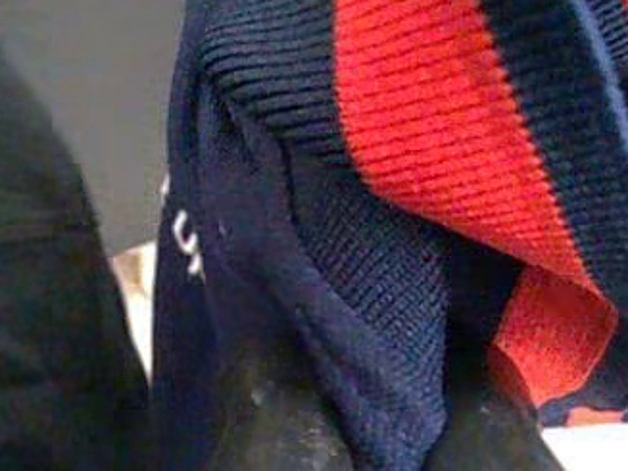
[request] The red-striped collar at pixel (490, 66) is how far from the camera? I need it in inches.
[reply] The depth of the red-striped collar at pixel (490, 66) is 2.4 inches.
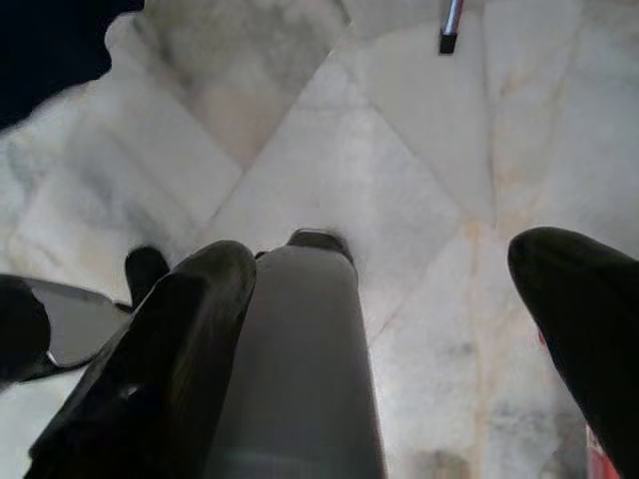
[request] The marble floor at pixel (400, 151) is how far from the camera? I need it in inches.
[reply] The depth of the marble floor at pixel (400, 151) is 23.5 inches.
